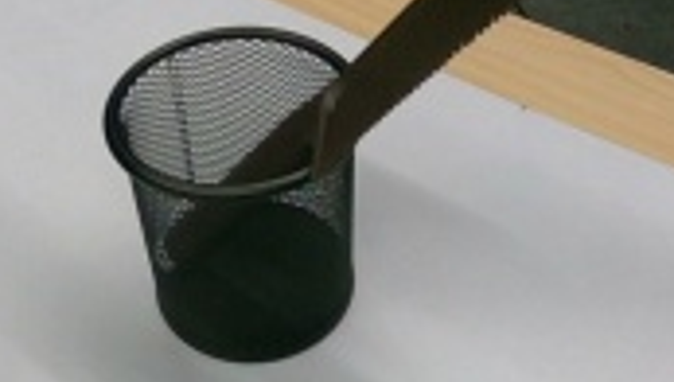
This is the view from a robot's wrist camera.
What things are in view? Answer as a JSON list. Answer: ["black mesh pen holder", "dark strip with a serrated edge", "white surface", "light wooden strip", "dark grey surface"]
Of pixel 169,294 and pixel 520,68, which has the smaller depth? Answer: Pixel 169,294
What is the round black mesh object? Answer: It is a mesh pen holder.
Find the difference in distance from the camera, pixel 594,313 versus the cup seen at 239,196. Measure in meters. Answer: 0.089 metres
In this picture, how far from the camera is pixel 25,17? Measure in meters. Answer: 0.495 metres
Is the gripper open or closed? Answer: It's not clear from this photo whether the gripper is open or closed.
